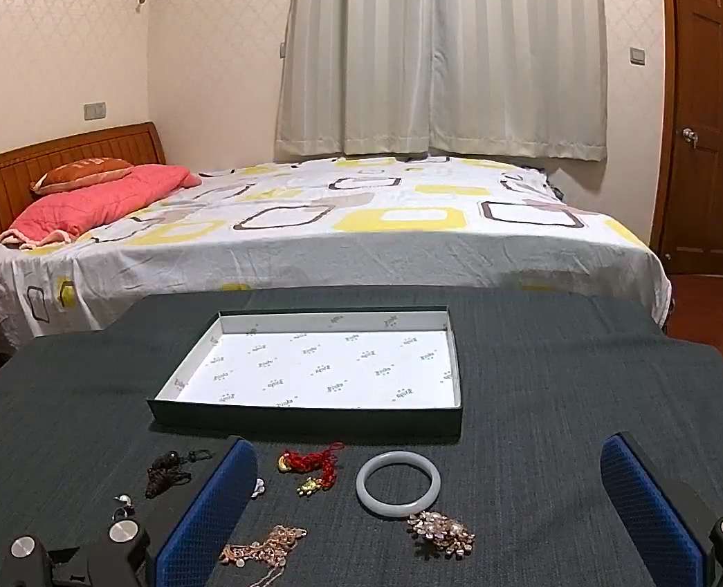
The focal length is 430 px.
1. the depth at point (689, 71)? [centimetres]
I'd say 150.1 cm.
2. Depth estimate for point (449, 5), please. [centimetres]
About 165.2 cm from the camera.
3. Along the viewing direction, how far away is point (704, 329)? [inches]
That's 55.6 in.
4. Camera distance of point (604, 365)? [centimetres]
Point (604, 365) sits about 43.8 cm away.
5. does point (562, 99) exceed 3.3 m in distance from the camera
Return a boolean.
false
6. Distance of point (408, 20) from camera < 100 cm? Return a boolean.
false
